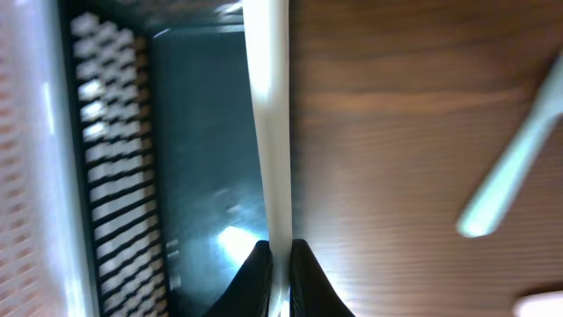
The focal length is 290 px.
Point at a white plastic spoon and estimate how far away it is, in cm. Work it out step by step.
Position in the image: (491, 202)
Edge pixels: (509, 144), (534, 160)
Apparent size = sqrt((534 - 509)^2 + (160 - 144)^2) = 30 px
True size ≈ 2.3 cm
Depth = focal length * true size / apparent size = 290 * 2.3 / 30 = 22.2 cm
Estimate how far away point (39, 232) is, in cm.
24.7
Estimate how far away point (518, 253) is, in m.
0.226
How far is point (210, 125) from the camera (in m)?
0.234
